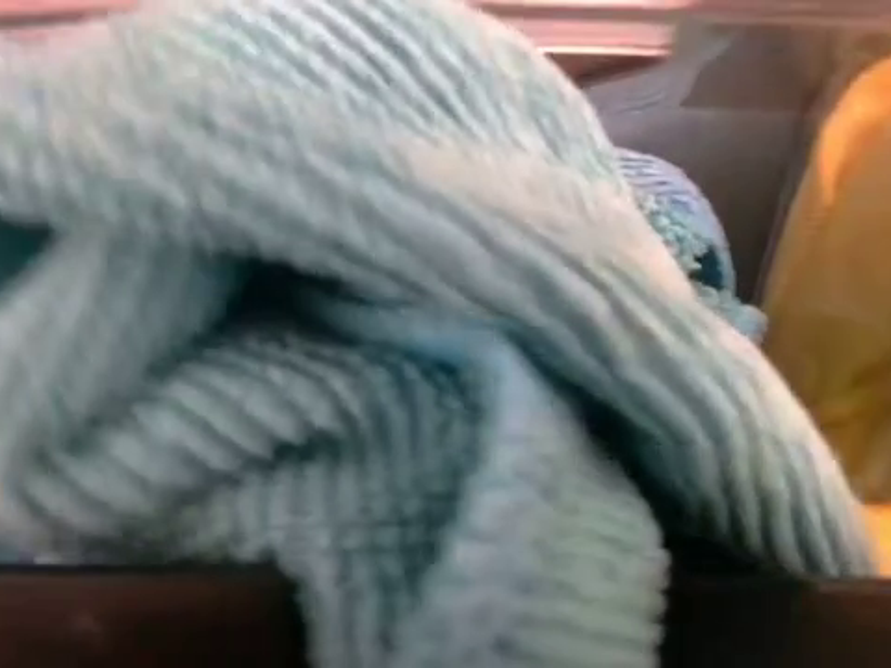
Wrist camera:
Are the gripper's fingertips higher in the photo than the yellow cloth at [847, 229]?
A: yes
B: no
B
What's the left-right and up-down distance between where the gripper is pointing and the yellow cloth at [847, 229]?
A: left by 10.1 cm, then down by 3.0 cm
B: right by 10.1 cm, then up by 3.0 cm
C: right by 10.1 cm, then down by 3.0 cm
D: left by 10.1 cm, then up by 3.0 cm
B
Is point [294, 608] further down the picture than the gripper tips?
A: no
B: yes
B
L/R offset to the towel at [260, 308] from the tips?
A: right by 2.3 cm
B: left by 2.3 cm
B
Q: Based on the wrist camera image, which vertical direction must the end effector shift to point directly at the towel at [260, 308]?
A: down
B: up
B
